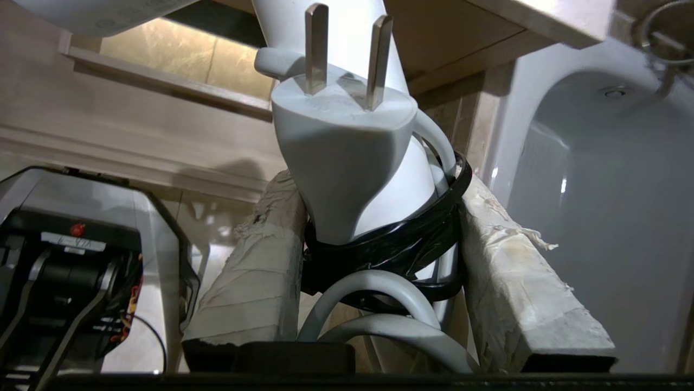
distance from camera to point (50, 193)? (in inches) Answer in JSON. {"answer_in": 29.6}
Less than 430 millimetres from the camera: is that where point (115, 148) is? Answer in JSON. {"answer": false}
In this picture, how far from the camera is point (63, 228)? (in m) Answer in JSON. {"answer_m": 0.758}
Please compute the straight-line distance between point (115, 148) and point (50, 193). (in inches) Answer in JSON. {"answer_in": 9.2}
